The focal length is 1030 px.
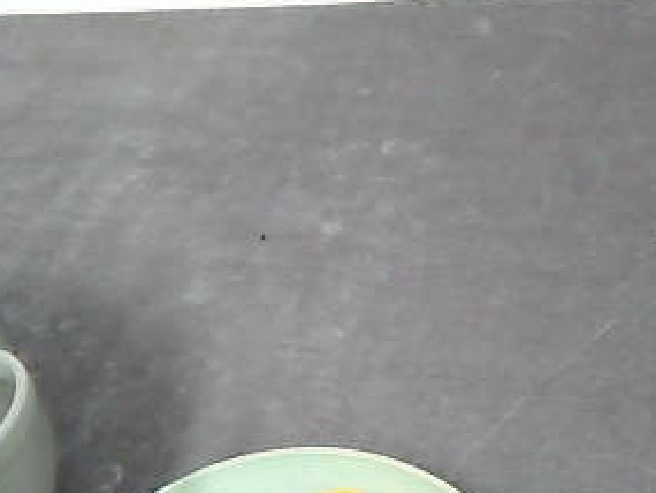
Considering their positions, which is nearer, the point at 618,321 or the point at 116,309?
the point at 618,321

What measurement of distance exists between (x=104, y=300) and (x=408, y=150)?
8.16 inches

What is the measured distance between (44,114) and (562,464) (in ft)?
1.57

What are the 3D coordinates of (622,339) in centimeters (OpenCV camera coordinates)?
(14.1, 4.5, 49.6)

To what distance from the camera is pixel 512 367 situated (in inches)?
19.40

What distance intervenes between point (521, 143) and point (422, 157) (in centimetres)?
6.0

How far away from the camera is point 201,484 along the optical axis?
439 mm

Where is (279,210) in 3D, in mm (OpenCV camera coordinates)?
(-29, -21, 622)

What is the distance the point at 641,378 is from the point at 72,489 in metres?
0.27

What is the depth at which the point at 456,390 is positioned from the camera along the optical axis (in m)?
0.49

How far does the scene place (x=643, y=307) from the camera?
0.51 meters

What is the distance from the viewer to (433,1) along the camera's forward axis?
31.44 inches

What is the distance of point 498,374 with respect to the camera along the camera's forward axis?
49.1cm

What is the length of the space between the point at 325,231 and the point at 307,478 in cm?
19.4

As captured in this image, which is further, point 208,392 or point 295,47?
point 295,47

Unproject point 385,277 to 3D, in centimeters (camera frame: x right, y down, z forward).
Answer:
(3.1, 1.7, 55.9)

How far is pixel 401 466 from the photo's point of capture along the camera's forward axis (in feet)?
1.40

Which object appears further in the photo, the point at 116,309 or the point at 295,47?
the point at 295,47

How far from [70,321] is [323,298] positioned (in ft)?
0.47

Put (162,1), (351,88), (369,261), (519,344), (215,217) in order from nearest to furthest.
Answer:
1. (519,344)
2. (369,261)
3. (215,217)
4. (351,88)
5. (162,1)

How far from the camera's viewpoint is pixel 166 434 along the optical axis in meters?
0.49

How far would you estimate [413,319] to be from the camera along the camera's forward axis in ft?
1.74

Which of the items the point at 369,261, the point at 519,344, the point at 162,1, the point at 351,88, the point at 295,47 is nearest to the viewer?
the point at 519,344
